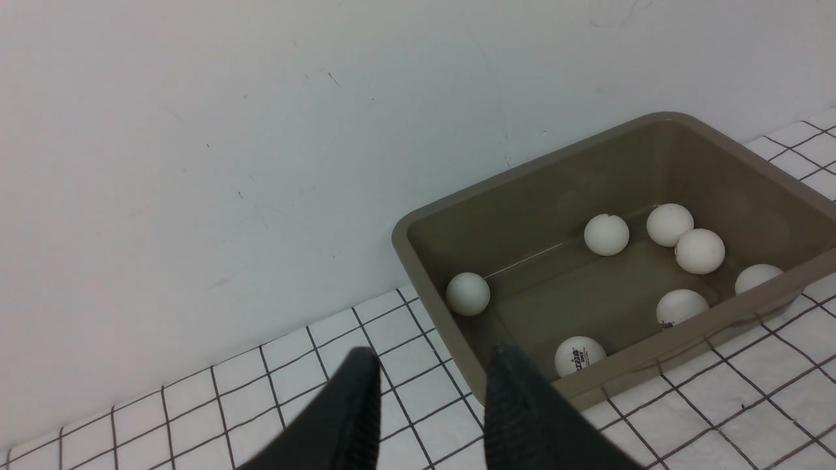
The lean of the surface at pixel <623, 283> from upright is 89°.
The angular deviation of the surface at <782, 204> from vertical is 9°.
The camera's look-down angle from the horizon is 41°.
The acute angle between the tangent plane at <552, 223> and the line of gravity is 5°.
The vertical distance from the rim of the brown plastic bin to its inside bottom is 9.2cm.
